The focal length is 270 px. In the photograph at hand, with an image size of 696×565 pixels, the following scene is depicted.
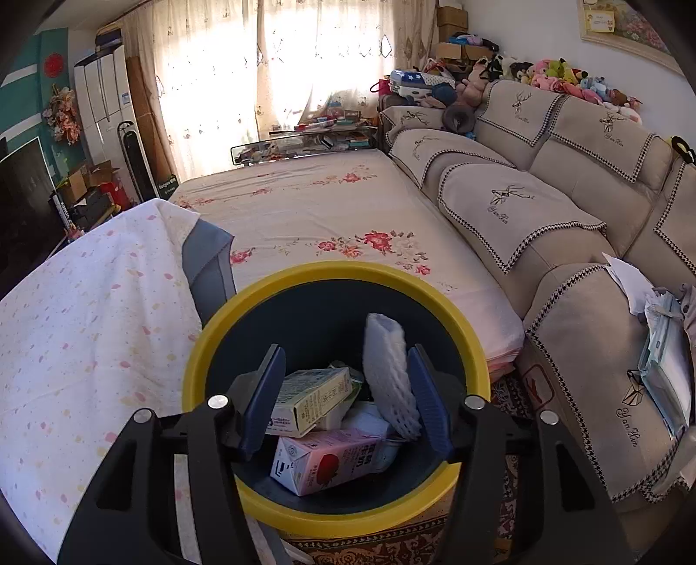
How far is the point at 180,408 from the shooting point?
16.6 cm

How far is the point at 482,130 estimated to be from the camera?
1.423 metres

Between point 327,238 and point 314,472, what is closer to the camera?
point 314,472

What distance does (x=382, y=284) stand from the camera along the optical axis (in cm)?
25.0

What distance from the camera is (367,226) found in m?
1.174

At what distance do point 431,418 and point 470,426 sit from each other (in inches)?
0.64

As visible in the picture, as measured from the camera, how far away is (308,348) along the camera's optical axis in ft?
0.987

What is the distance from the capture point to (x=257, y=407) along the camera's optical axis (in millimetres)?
78

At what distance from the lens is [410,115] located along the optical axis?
1.540m

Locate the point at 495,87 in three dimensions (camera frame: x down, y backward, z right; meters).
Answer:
(-1.361, -1.245, 1.030)

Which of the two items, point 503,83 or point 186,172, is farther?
point 186,172

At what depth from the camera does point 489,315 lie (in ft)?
2.514

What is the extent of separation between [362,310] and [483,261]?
822mm

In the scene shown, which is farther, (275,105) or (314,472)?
(275,105)

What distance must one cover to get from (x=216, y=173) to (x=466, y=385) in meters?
2.430

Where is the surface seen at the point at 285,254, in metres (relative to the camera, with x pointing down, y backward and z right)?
(-0.123, -1.057, -0.242)

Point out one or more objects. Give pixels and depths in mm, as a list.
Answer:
- bin [335,272]: 256 mm

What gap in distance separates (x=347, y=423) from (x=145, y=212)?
35.9cm
